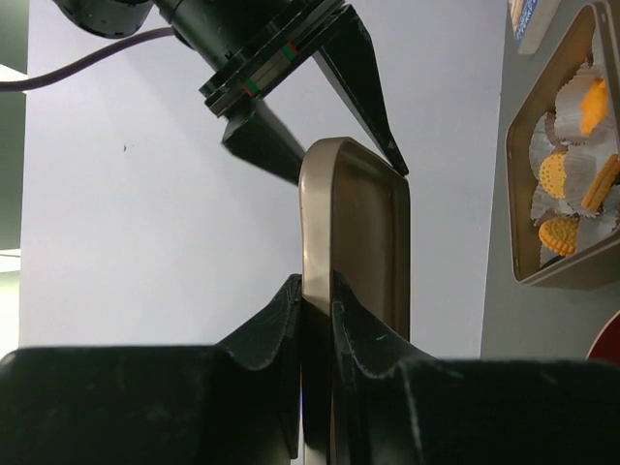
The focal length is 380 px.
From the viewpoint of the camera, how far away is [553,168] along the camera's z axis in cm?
37.6

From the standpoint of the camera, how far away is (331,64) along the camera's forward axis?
176mm

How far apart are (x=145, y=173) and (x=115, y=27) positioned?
56.3 centimetres

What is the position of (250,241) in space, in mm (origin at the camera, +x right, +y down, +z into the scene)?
(-123, 16, 724)

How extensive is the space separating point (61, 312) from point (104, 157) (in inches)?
13.38

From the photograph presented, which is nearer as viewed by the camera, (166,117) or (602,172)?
(602,172)

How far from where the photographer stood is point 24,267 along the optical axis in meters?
0.801

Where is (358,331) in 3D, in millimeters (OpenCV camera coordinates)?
(10, 23, 90)

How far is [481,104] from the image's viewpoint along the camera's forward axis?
65.7cm

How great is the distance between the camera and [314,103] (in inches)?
27.64

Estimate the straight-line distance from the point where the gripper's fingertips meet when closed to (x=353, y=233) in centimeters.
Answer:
2.4

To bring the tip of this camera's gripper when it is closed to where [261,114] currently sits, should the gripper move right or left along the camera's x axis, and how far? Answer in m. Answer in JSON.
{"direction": "left", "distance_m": 0.028}

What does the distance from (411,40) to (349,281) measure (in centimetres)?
65.6

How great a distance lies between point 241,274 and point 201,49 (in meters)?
0.570

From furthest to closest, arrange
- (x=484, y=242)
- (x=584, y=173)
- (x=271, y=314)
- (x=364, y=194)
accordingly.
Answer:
(x=484, y=242) > (x=584, y=173) > (x=364, y=194) > (x=271, y=314)

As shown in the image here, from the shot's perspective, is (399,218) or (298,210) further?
(298,210)

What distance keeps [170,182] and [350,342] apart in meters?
0.732

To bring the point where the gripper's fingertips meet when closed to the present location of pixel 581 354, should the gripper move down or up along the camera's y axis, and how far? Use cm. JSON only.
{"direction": "down", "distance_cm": 9.5}

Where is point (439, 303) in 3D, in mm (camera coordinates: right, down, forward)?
(224, 127, 679)

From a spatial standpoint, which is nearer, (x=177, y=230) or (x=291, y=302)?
(x=291, y=302)

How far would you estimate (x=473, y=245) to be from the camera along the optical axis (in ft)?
2.189

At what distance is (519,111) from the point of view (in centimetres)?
39.9

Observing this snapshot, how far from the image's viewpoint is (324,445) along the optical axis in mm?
110

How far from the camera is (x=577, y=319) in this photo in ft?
1.197

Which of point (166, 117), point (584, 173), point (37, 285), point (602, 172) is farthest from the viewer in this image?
point (37, 285)

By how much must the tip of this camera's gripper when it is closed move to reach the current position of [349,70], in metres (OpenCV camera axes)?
(0.015, -0.096, 0.028)

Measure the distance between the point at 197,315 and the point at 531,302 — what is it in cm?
58.0
